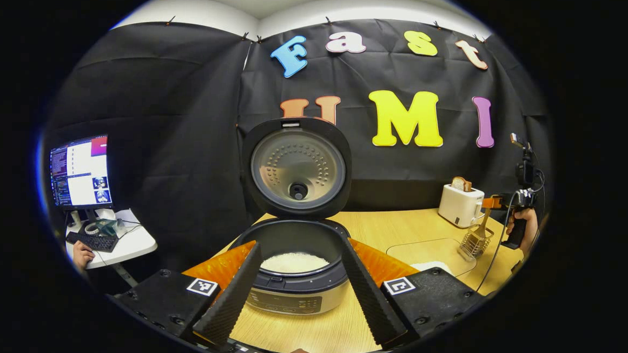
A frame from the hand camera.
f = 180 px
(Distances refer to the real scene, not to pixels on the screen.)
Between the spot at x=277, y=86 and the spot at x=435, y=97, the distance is 34 inches.
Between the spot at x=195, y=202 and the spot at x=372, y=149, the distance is 37 inches.
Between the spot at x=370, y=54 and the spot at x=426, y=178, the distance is 30 inches.
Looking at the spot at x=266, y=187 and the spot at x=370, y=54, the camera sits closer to the spot at x=266, y=187.
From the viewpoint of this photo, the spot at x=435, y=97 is 22 inches away.
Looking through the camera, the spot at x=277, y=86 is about 34 inches away.
